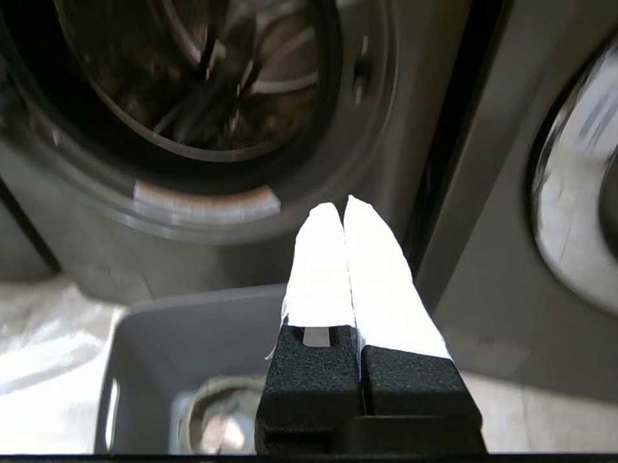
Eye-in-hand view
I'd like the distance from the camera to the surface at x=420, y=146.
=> 512mm
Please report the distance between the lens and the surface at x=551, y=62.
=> 374mm
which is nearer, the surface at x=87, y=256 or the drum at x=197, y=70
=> The surface at x=87, y=256
